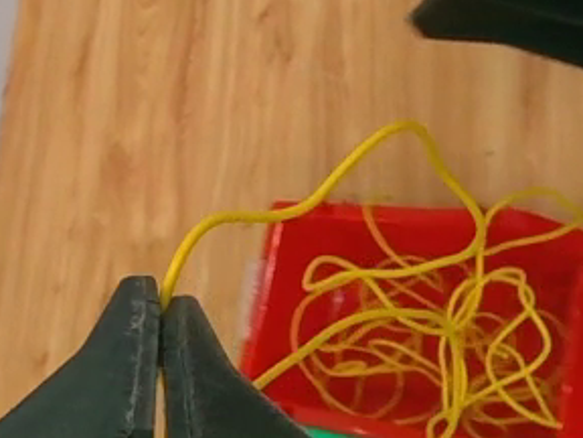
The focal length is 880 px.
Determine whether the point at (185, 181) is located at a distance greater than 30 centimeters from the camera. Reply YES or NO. YES
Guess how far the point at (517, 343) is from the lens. 49.4 centimeters
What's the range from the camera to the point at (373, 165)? 57.2 centimeters
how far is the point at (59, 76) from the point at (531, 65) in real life 38.8 centimeters
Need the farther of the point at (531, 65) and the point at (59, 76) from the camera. the point at (59, 76)
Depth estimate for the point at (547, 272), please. 48.3 centimeters
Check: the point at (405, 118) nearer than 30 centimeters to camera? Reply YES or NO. NO
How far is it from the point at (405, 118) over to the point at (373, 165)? 3.6 centimeters
